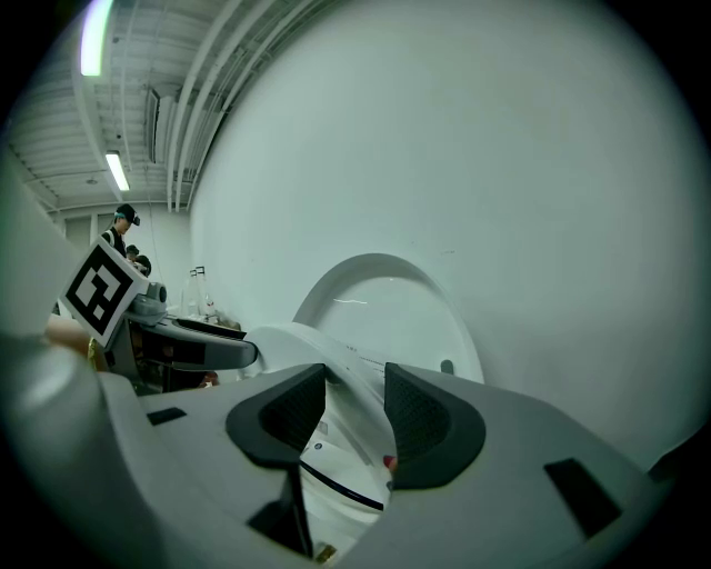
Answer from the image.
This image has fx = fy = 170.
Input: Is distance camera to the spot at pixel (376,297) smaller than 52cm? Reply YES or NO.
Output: YES.
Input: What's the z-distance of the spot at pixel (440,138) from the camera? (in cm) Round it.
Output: 25cm.
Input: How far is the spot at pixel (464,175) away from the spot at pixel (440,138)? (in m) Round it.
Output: 0.10m.
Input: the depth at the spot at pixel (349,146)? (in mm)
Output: 363mm.
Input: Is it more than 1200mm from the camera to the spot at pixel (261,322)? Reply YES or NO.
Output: NO.
